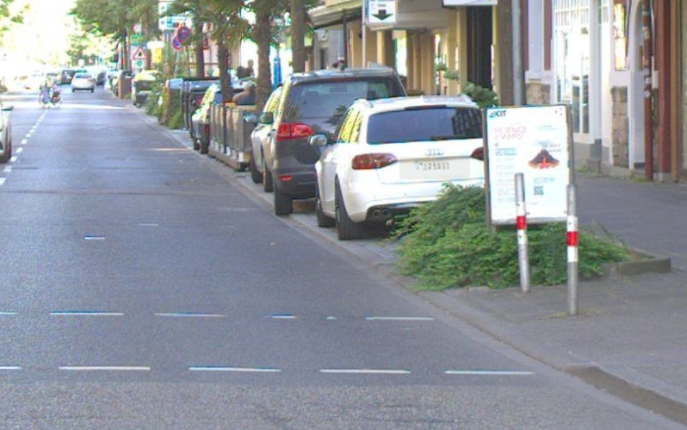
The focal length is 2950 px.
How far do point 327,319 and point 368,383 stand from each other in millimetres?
4421

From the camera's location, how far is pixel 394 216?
29.1m

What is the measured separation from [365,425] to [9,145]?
4199 cm

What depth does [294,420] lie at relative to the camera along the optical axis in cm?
1405

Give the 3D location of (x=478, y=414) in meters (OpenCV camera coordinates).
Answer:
(0.66, 0.97, 14.53)

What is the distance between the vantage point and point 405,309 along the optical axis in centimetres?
2158

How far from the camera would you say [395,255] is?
2798 centimetres

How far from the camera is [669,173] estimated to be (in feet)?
125

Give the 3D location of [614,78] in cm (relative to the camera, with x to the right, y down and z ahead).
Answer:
(397, -198, 4332)

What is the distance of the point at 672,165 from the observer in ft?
125

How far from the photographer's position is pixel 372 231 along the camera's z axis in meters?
29.7

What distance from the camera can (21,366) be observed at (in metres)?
16.6

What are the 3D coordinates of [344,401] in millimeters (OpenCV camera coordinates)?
(5, 941, 14997)

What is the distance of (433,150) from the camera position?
95.0ft

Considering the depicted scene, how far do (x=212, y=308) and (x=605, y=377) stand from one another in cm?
563

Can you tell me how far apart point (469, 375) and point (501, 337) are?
278 centimetres
